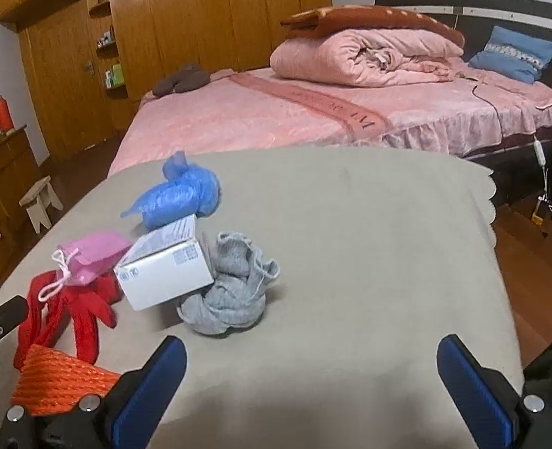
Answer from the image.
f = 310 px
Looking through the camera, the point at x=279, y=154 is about 15.8 inches away.
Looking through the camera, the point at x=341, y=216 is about 10.9 inches away.
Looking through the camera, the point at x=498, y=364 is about 5.3 inches away.
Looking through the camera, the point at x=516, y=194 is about 40.1 inches away.
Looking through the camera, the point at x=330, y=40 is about 36.3 inches away.
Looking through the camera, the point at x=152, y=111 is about 50.5 inches away.
